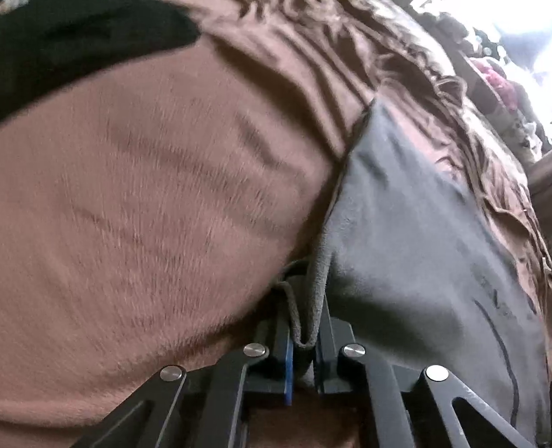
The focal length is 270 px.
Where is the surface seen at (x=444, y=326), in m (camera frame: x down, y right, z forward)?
(0.086, 0.139, 0.181)

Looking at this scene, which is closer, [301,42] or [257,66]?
[257,66]

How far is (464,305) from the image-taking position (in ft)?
0.706

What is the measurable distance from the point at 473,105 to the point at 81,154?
1526mm

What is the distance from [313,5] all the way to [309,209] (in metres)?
0.508

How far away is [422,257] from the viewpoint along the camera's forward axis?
207mm

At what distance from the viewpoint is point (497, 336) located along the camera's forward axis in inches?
8.98

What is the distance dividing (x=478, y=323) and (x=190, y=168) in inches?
12.31

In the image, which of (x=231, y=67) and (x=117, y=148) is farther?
(x=231, y=67)

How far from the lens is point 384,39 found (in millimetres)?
576

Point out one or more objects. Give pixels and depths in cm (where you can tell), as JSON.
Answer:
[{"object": "small grey fleece garment", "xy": [421, 239], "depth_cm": 22.0}, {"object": "bright window", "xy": [530, 12]}, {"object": "brown plush blanket", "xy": [123, 204], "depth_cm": 12.2}, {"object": "crumpled brown patterned cover", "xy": [495, 169], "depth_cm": 50.0}]

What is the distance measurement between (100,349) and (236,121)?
6.60 inches

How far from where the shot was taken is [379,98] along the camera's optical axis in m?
0.381

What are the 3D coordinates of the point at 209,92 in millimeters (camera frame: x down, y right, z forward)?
(-102, -54, 189)

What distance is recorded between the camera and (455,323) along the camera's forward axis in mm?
191

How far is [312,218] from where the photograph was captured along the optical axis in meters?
0.178

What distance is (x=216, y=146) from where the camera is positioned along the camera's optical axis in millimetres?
168
